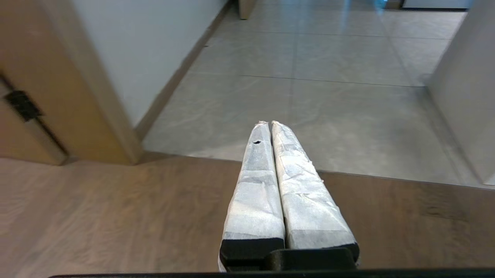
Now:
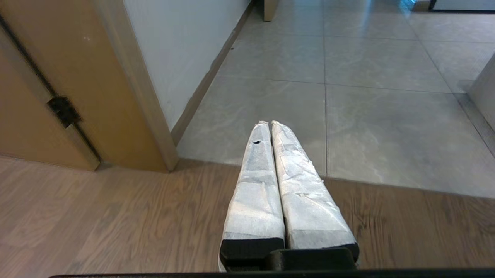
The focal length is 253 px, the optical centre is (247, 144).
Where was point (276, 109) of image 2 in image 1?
[243, 103]
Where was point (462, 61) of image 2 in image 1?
[425, 57]
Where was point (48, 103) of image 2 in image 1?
[5, 97]
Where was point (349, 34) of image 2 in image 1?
[321, 31]
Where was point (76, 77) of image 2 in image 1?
[30, 72]
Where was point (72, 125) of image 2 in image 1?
[33, 119]
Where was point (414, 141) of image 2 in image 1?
[371, 132]
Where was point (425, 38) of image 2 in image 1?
[394, 34]
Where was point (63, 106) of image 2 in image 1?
[21, 100]
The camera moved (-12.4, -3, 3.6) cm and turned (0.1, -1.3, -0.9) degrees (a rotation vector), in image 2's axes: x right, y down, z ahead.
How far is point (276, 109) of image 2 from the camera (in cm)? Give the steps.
Match in image 1: (243, 103)
Lens distortion: small
Without the rotation = (243, 103) rotated by (-0.1, 1.3, 0.9) degrees = (249, 103)
Parallax in x = 249 − 276 = -27 px
Pixels from centre = 249 − 247 = 2 px
Depth = (focal length × move right − pixels from centre × move ahead) / parallax = (253 × (-12.4) − 2 × 3.6) / (-27) = (-3137.2 − 7.2) / (-27) = -3144.4 / (-27) = 116.5 cm
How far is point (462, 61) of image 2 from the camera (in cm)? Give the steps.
Match in image 1: (425, 57)
Lens distortion: small
Without the rotation = (425, 57) rotated by (-0.1, 1.3, 0.9) degrees = (435, 59)
Parallax in x = 435 − 462 = -27 px
Pixels from centre = 435 − 247 = 188 px
Depth = (focal length × move right − pixels from centre × move ahead) / parallax = (253 × (-12.4) − 188 × 3.6) / (-27) = (-3137.2 − 676.8) / (-27) = -3814 / (-27) = 141.3 cm
